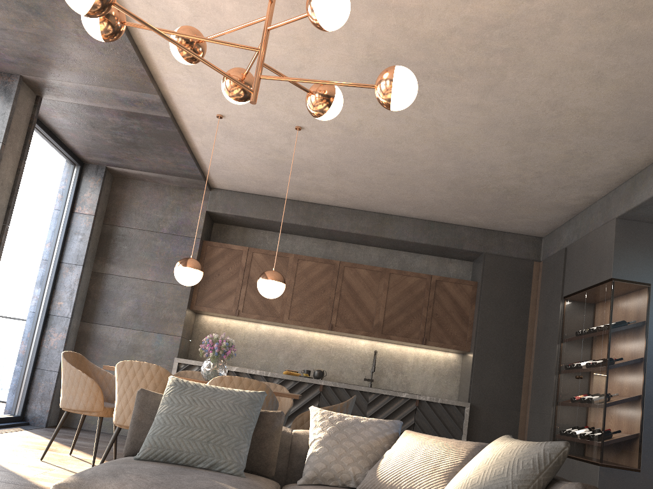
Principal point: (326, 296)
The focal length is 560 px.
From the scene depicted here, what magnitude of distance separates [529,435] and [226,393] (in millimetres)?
4508

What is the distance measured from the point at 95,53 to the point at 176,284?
9.87 ft

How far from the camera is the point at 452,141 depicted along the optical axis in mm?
4760

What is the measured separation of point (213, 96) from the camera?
4.63 metres

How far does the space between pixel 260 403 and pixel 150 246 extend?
438 centimetres

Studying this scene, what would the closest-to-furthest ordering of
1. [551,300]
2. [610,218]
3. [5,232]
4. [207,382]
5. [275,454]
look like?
1. [275,454]
2. [207,382]
3. [5,232]
4. [610,218]
5. [551,300]

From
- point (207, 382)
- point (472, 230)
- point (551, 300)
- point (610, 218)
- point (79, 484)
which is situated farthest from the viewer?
point (472, 230)

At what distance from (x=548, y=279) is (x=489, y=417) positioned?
1716 millimetres

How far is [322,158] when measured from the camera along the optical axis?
5.51 meters

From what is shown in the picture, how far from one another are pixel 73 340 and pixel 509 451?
589cm

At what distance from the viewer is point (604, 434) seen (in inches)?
188

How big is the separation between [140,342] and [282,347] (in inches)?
66.6

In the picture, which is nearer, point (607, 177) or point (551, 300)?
point (607, 177)

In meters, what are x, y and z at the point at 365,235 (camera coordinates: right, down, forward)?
(0.47, -0.73, 6.85)

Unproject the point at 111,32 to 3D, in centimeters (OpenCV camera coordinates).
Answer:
(-96, -118, 252)

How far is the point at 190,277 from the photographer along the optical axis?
4612mm

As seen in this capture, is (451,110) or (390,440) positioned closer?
(390,440)

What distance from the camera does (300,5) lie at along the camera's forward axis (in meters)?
3.37

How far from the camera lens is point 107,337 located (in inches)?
258

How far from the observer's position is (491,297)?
6.67 metres

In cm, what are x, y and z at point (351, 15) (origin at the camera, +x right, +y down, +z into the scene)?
(15, -169, 339)

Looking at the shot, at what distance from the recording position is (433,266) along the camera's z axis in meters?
7.25

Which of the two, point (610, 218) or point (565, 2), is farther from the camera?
point (610, 218)
